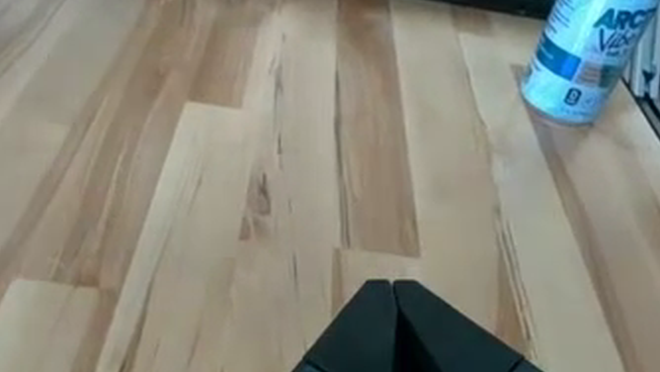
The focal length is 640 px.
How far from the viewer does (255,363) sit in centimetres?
25.2

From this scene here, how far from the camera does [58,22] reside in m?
0.419

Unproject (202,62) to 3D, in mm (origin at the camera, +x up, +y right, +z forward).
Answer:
(79, -81, 412)

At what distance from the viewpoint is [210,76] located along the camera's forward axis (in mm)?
402

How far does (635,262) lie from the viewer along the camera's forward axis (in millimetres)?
336

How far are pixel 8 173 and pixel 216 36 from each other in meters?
0.180

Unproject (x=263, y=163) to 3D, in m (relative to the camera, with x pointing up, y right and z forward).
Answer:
(0.012, -0.036, 0.346)

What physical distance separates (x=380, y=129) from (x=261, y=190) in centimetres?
9.7

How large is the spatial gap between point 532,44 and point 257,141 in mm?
274

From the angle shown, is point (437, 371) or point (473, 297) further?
point (473, 297)

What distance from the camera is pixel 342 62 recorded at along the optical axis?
1.455 ft

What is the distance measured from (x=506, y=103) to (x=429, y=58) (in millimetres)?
68

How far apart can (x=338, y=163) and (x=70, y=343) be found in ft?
0.559

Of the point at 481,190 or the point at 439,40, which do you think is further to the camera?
the point at 439,40

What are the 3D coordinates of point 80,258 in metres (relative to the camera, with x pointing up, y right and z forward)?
(-0.031, -0.108, 0.276)

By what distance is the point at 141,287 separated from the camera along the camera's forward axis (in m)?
0.270

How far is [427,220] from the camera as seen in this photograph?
13.11 inches

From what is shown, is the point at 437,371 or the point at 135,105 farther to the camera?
the point at 135,105

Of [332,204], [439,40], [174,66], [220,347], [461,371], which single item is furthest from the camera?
[439,40]

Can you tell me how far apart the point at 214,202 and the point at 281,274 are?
2.15 inches

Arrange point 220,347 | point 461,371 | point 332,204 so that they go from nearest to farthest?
point 461,371, point 220,347, point 332,204

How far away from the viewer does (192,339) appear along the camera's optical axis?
0.837 ft

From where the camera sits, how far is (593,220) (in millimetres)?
357
